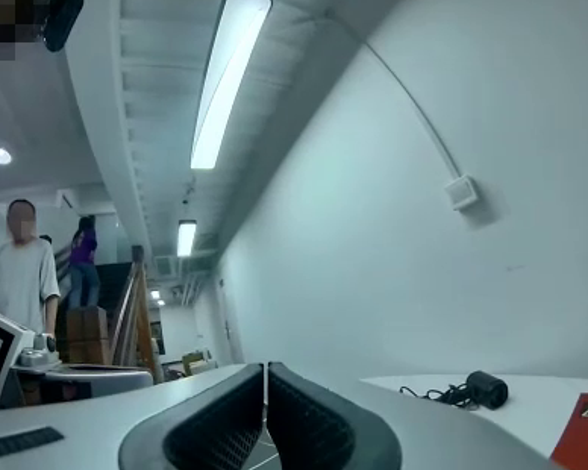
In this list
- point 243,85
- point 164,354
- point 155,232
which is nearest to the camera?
point 243,85

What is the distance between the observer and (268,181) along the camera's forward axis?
1899 mm

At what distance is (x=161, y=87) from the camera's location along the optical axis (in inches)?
47.94

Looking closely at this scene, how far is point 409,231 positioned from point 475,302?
1.158 feet

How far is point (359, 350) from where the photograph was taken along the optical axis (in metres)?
1.088

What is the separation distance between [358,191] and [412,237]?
1.154ft

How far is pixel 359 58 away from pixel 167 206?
2.428 meters

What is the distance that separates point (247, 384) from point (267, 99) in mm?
1873

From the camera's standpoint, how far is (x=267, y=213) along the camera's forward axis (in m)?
1.964

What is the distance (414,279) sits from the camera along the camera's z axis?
0.852 metres

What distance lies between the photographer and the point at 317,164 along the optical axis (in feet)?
4.430

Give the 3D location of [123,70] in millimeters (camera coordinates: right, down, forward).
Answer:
(-995, -1033, 1002)

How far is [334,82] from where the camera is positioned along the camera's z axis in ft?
3.794

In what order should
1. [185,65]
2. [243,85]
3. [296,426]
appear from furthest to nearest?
1. [243,85]
2. [185,65]
3. [296,426]

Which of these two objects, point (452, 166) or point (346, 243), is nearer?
point (452, 166)

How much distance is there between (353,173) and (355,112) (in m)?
0.303

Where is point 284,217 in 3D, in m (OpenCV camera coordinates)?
(-0.073, -0.132, 1.715)

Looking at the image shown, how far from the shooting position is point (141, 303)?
238.4 cm

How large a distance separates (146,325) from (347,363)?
2440mm

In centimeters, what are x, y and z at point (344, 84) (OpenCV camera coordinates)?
(28.0, -79.3, 109.6)

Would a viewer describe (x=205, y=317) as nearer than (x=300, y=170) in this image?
No

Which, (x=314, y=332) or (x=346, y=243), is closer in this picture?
(x=346, y=243)

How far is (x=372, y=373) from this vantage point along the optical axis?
39.76 inches
